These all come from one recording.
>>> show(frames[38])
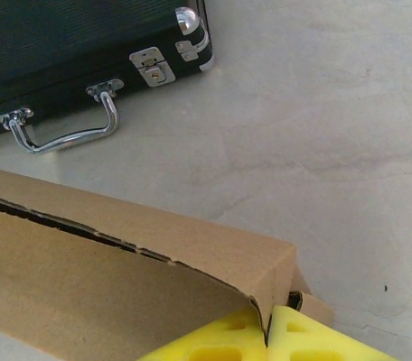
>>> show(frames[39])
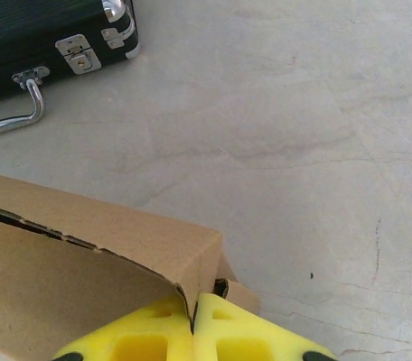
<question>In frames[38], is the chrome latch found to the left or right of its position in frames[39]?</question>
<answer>right</answer>
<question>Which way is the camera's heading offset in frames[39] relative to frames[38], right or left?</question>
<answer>right</answer>
